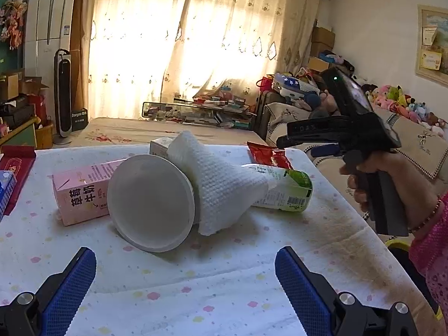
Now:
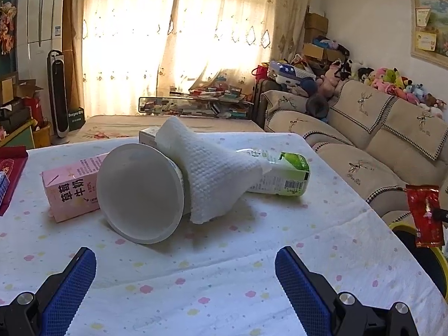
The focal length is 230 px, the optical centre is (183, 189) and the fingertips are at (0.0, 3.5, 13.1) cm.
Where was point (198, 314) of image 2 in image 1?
[203, 322]
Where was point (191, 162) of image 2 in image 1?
[203, 176]
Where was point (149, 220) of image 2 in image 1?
[157, 229]
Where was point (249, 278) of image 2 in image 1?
[251, 289]
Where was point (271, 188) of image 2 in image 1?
[274, 203]
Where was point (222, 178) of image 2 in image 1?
[231, 193]
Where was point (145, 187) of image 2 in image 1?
[157, 198]
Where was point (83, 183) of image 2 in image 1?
[94, 189]
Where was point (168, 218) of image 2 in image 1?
[178, 228]
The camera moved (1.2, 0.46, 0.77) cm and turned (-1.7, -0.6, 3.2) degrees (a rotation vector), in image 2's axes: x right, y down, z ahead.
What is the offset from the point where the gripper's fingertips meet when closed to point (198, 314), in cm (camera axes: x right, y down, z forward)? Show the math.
In image 1: (203, 322)
Lens distortion: too large to triangulate
Depth ~ 15.8 cm
Right of the camera ~ 1.2 cm
Down from the camera ~ 9.7 cm
Offset = (right, down, depth) - fingertips = (1.2, 9.7, 15.8) - (0.0, 3.5, 13.1) = (1.2, 6.2, 2.7) cm
Is that point where the fingertips would close? no
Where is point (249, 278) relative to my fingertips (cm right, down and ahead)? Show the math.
In image 1: (251, 289)
Lens distortion: too large to triangulate
Depth ~ 18.9 cm
Right of the camera ~ 5.9 cm
Down from the camera ~ 8.0 cm
Offset = (right, down, depth) - fingertips = (5.9, 8.0, 18.9) - (0.0, 3.5, 13.1) = (5.9, 4.5, 5.8) cm
Is that point where the fingertips would close? no
